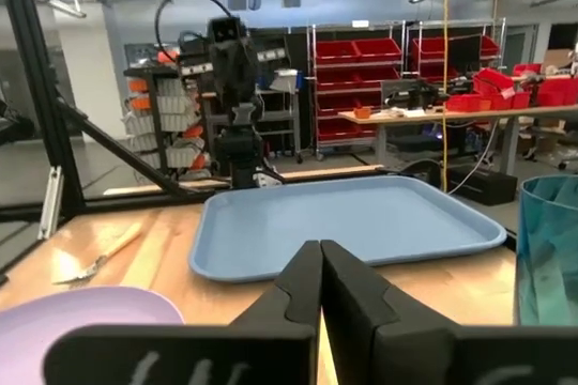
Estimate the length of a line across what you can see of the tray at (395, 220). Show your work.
Real size ≈ 42.9 cm
Edge pixels: (194, 241), (473, 210)
Size in pixels = sqrt((473 - 194)^2 + (241 - 210)^2) = 281 px
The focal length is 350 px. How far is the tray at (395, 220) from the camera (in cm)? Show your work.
Depth = focal length * real size / size in pixels = 350 * 42.9 / 281 = 53.4 cm
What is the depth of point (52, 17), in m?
4.426
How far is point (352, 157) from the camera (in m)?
3.994
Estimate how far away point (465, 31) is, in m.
4.608
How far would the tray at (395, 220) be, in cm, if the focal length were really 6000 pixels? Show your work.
Depth = focal length * real size / size in pixels = 6000 * 42.9 / 281 = 916.0 cm
